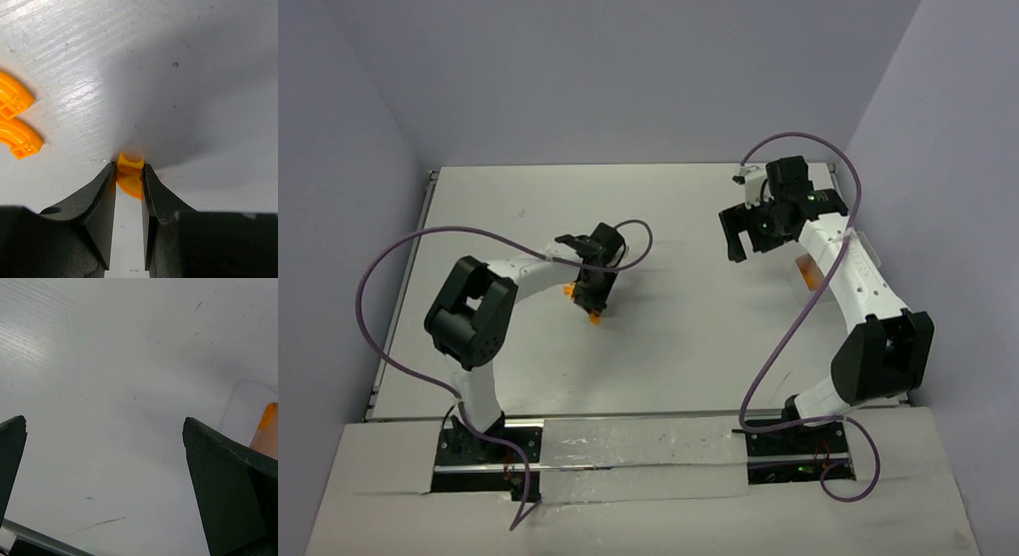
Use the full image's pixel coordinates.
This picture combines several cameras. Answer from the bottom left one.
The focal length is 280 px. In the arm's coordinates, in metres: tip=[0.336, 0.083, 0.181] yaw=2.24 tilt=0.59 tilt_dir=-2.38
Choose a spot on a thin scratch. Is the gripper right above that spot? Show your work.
Thin scratch: at (96, 524)
Spot straight below the gripper: (119, 362)
Offset right in the image ≈ -0.031 m
Offset up in the image ≈ -0.233 m
Image right, in the arm's axes = (cos(yaw), sin(yaw)) = (cos(2.24), sin(2.24)) = (-0.620, 0.784)
Image up, in the arm's axes = (-sin(yaw), cos(yaw)) = (-0.784, -0.620)
Move = offset right * image right + offset up * image up = -0.031 * (-0.620, 0.784) + (-0.233) * (-0.784, -0.620) = (0.202, 0.120) m
Target = tip + move = (0.336, 0.083) + (0.202, 0.120) = (0.538, 0.203) m
Length of the move = sqrt(0.202^2 + 0.120^2) = 0.235 m
Lined up (within 0.02 m)? 0.235 >= 0.02, so no
